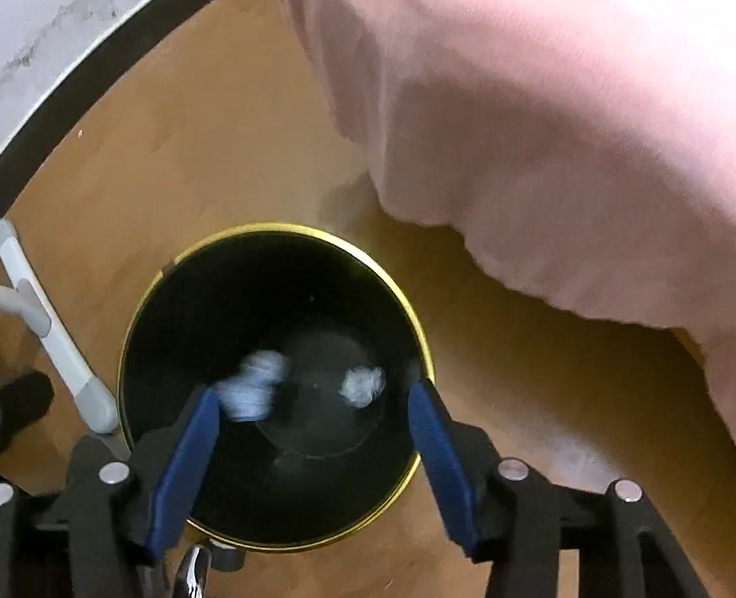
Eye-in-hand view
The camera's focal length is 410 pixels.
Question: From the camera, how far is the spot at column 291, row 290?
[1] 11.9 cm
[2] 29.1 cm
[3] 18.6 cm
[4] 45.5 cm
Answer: [4] 45.5 cm

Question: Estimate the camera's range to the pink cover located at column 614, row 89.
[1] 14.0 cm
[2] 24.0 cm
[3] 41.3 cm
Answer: [1] 14.0 cm

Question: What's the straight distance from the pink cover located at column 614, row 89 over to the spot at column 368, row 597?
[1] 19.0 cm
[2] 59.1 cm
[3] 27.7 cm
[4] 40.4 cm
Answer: [2] 59.1 cm

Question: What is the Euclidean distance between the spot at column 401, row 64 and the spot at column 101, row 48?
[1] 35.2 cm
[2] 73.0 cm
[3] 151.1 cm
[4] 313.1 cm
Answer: [2] 73.0 cm

